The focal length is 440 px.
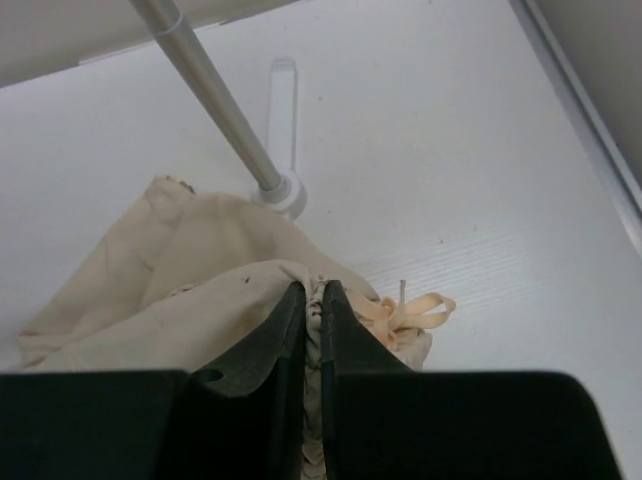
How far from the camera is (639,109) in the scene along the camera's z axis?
0.454 meters

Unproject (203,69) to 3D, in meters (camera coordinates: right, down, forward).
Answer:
(-0.079, -0.115, 0.295)

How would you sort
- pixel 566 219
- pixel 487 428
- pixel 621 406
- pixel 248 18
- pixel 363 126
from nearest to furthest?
pixel 487 428 < pixel 621 406 < pixel 566 219 < pixel 363 126 < pixel 248 18

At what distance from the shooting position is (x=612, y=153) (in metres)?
0.472

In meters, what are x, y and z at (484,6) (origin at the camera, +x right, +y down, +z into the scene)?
(0.210, -0.301, 0.550)

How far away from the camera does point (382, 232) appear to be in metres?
0.463

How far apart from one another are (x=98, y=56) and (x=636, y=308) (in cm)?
74.1

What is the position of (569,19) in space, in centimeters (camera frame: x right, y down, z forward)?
(31.1, -27.7, 53.3)

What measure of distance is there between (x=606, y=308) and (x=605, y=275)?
0.033m

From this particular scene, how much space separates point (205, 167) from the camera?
1.741ft

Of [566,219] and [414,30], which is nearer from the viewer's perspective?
[566,219]

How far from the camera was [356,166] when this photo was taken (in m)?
0.496

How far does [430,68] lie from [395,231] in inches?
8.62

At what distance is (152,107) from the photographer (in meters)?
0.580

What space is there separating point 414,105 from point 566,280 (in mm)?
255

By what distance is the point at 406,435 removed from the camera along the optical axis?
3.1cm

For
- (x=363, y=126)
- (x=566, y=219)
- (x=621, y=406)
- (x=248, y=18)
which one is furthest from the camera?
(x=248, y=18)

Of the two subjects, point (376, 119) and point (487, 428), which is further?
point (376, 119)

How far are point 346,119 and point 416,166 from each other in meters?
0.104

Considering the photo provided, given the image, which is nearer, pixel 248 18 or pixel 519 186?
pixel 519 186

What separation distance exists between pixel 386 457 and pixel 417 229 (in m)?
0.439

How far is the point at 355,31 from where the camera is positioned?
0.568 metres

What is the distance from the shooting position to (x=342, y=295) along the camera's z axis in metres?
0.130
